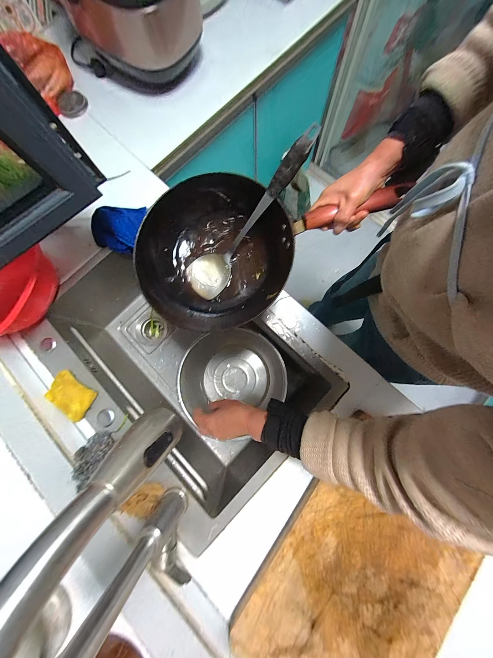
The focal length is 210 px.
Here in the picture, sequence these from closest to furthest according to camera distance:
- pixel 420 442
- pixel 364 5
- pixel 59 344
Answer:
pixel 420 442, pixel 59 344, pixel 364 5

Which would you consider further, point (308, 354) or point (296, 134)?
point (296, 134)

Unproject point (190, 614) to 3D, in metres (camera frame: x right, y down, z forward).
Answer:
(-0.095, 0.486, 0.363)

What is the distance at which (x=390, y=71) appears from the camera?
110.7 cm

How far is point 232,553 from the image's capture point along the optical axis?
445 mm

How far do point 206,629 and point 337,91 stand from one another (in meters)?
1.830

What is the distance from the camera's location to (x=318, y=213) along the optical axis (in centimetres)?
35.6

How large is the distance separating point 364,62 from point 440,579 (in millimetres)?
1756

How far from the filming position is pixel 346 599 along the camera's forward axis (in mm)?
360

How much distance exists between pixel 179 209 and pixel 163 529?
578mm

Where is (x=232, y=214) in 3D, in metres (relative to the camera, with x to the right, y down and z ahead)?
(-0.029, -0.246, 0.458)

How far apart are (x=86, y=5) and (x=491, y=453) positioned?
3.449 ft

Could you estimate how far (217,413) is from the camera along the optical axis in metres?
0.390

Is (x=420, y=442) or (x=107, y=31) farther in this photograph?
(x=107, y=31)

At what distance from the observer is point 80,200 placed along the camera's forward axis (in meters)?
0.355

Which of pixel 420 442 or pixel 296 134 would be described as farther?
pixel 296 134

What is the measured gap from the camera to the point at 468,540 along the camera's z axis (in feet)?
0.580

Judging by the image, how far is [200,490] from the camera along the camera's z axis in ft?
1.500

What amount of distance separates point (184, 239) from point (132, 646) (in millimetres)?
656

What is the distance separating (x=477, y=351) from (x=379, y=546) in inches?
17.02

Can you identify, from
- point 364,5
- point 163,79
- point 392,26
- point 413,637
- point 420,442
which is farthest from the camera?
point 392,26

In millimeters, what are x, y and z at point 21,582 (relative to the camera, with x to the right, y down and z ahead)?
(-119, 134, 112)

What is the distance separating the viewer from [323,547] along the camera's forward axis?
1.220 feet
